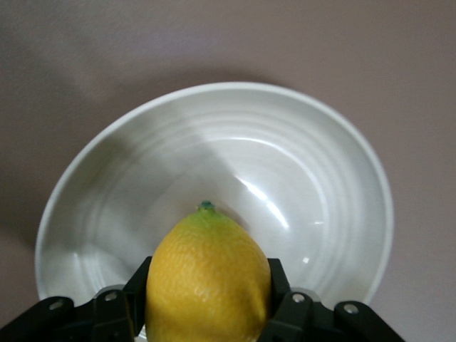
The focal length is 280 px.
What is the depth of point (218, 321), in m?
0.102
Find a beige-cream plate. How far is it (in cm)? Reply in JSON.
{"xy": [214, 107], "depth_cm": 13.1}
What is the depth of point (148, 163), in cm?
13.9
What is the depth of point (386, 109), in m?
0.173
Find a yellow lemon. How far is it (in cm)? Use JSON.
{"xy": [207, 278], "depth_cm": 10.7}
